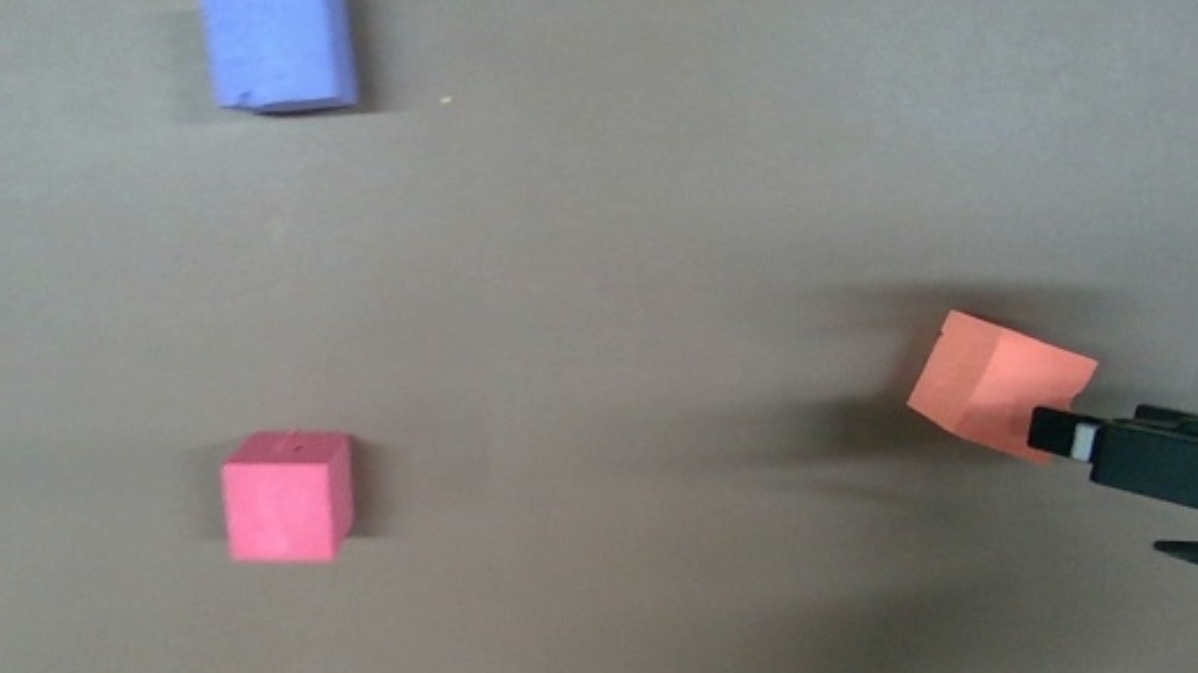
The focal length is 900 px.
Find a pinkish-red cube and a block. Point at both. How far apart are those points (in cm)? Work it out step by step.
Pinkish-red cube: pixel (285, 484), depth ~ 50.5 cm
Block: pixel (280, 54), depth ~ 44.6 cm
Gap in the image plane ~ 22.0 cm
Depth gap = 50.5 - 44.6 = 5.9 cm
Total distance = sqrt(gap in the image plane**2 + depth gap**2) = sqrt(22.0**2 + 5.9**2) = 22.8 cm
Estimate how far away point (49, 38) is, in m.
0.50
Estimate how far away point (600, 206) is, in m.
0.52
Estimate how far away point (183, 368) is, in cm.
54.7
